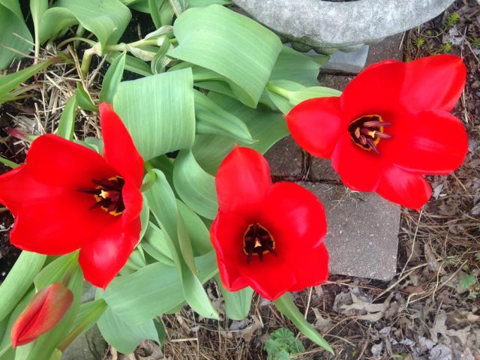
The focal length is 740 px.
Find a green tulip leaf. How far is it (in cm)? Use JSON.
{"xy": [227, 48], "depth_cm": 61.6}
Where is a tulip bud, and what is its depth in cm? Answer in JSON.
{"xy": [42, 313], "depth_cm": 53.5}
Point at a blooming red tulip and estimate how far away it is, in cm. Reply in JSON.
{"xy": [390, 127], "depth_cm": 57.0}
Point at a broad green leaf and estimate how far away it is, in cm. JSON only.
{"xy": [178, 244], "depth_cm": 62.1}
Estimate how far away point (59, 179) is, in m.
0.54
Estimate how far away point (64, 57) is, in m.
0.77
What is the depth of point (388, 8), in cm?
62.1
